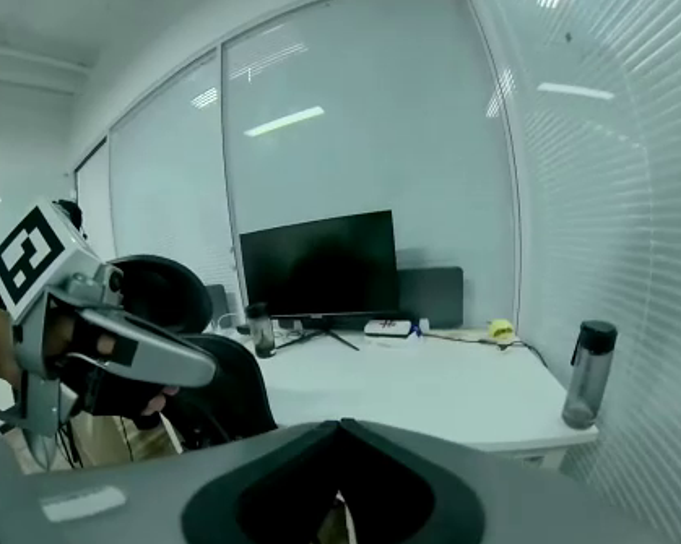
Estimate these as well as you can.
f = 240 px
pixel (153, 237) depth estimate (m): 1.39
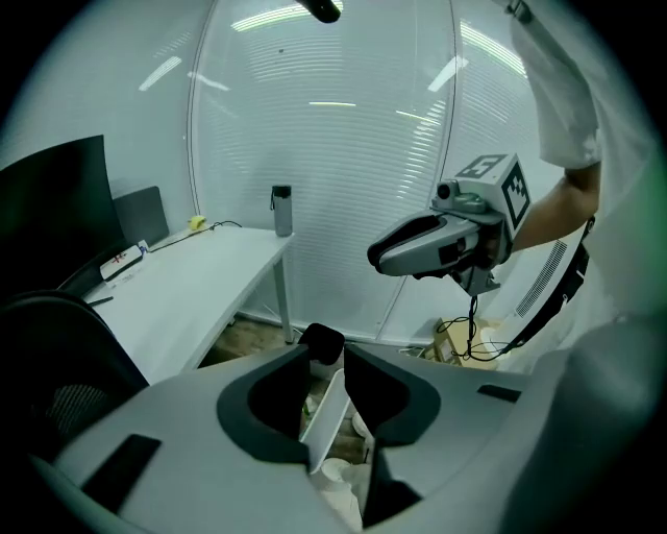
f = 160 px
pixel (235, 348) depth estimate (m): 0.89
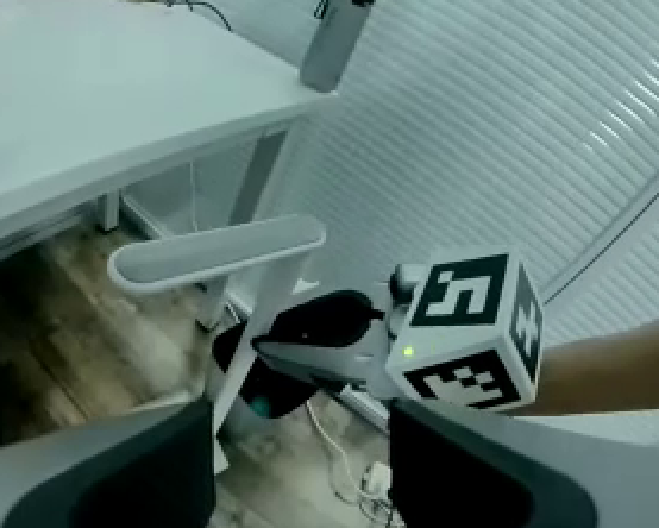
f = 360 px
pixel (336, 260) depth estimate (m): 0.86
